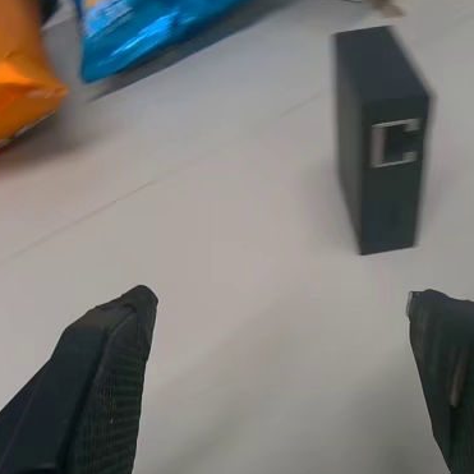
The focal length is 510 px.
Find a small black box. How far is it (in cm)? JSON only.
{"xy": [382, 96], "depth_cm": 12.5}
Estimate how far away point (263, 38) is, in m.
0.287
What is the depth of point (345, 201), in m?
0.176
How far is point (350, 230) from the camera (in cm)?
16.7
